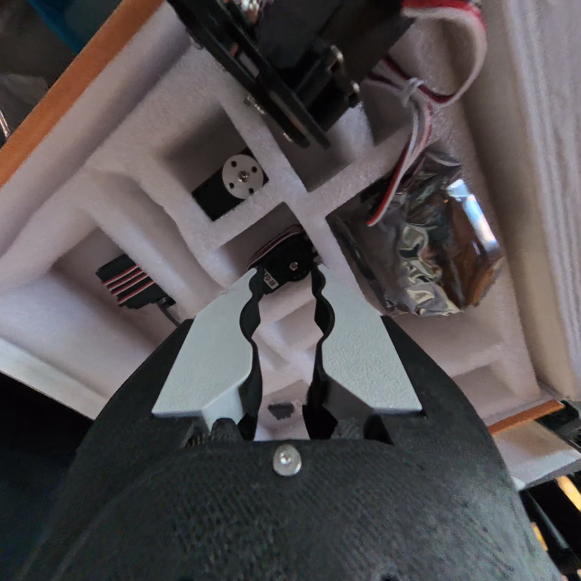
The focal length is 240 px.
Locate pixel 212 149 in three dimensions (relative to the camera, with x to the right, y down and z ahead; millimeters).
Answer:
(-39, -71, 123)

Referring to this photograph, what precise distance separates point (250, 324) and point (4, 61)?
0.214 m

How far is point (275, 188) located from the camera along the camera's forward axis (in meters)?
0.120

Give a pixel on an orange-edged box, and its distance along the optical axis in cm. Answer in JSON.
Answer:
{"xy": [63, 94], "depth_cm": 8.8}

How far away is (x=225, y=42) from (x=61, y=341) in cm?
19.8

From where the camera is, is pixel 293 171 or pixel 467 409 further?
pixel 293 171

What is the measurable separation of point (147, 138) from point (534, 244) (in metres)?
0.199

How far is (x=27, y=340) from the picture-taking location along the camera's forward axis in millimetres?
154

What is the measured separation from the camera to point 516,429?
0.345m

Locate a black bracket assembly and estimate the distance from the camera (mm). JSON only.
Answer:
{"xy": [283, 72], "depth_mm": 71}

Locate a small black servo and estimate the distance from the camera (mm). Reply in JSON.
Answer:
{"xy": [287, 262], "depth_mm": 149}

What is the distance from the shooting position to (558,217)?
0.388 feet

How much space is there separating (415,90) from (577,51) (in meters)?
0.055

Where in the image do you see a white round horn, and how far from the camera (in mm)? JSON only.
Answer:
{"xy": [242, 177], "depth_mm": 120}

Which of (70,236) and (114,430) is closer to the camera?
(114,430)

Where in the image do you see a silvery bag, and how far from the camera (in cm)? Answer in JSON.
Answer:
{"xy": [434, 251], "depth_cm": 13.0}

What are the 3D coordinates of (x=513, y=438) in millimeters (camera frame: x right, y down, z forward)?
(327, 218, 358)

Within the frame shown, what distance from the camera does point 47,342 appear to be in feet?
0.524

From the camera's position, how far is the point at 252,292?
0.112m

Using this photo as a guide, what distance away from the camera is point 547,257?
130 millimetres

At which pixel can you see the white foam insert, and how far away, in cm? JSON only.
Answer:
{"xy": [126, 141], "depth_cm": 10.8}

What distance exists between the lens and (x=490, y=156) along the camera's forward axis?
0.115 m

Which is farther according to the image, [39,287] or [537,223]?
[39,287]
